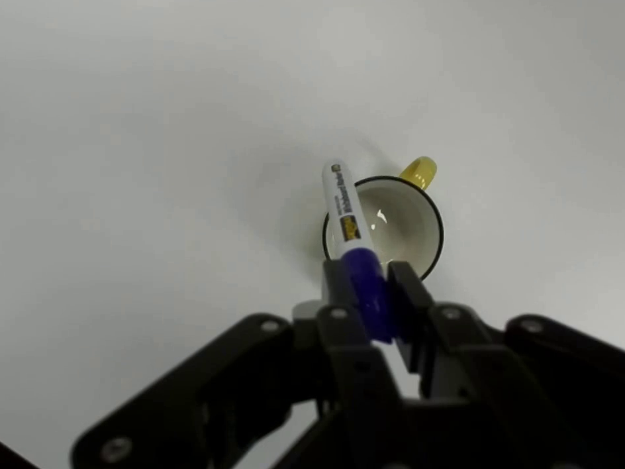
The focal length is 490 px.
Query: From where the camera sits, does the blue-capped white marker at <356, 243> lie nearer than the surface at <269, 46>?
Result: yes
Query: What's the camera's distance to the surface at <368, 20>? A rough figure will do. Don't use digits.
Result: eighteen inches
Query: Checking: how far is the surface at <365, 22> from my camera right now? A rough figure will do. Don't use digits.
Result: eighteen inches
